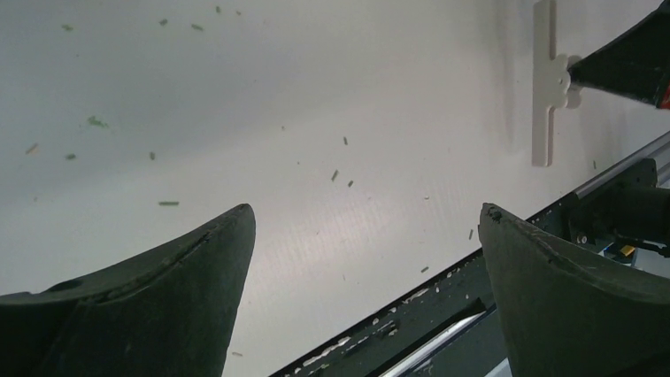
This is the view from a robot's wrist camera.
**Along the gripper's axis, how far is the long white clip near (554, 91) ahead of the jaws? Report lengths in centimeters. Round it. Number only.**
18

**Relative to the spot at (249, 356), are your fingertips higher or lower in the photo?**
higher

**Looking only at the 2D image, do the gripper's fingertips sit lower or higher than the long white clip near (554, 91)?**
lower

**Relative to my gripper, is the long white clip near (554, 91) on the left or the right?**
right

